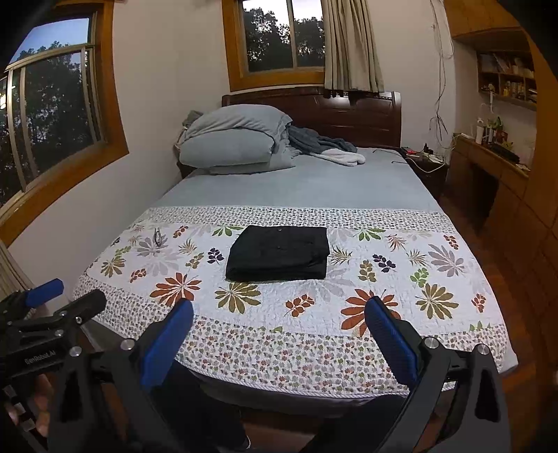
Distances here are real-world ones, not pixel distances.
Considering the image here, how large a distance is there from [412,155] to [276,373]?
2067 millimetres

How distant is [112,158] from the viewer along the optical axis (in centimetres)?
124.1

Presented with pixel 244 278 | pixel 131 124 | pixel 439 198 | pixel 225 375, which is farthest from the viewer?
pixel 439 198

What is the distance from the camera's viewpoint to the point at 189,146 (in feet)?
4.43

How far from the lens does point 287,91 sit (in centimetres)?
173.1

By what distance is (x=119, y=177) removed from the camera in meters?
1.36

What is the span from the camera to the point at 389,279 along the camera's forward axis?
591 mm

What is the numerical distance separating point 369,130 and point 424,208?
1.21 meters

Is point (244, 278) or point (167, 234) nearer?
point (244, 278)

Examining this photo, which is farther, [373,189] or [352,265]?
[373,189]

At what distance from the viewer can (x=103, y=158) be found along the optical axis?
45.38 inches

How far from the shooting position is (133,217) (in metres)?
1.58

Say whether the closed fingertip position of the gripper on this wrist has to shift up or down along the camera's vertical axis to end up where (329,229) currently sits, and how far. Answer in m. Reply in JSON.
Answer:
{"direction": "up", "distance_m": 0.067}

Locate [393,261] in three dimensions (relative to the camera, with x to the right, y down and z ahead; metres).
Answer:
(0.389, 0.083, 0.650)

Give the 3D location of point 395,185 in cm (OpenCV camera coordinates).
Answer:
(69.8, -30.7, 112.3)

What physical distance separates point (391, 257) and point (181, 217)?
97.7 cm

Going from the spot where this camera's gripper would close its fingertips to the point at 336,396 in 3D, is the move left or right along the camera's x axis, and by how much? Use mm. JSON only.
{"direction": "right", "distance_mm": 126}

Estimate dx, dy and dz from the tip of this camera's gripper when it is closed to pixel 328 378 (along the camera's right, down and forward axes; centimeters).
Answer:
(11.1, 28.3, 26.9)

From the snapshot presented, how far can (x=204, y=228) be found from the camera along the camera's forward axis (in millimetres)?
935

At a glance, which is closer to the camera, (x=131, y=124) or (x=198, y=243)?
(x=198, y=243)

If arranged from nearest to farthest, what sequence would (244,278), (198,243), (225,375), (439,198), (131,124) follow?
(225,375), (244,278), (198,243), (131,124), (439,198)

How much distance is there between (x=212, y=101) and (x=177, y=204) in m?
1.53

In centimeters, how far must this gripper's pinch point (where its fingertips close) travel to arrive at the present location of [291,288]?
50.6

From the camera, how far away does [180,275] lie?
0.69 meters

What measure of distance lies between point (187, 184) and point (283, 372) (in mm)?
1366

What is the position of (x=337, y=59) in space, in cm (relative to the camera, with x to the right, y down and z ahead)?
(53.1, -160.6, 138.4)

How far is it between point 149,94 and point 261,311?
212.7 centimetres
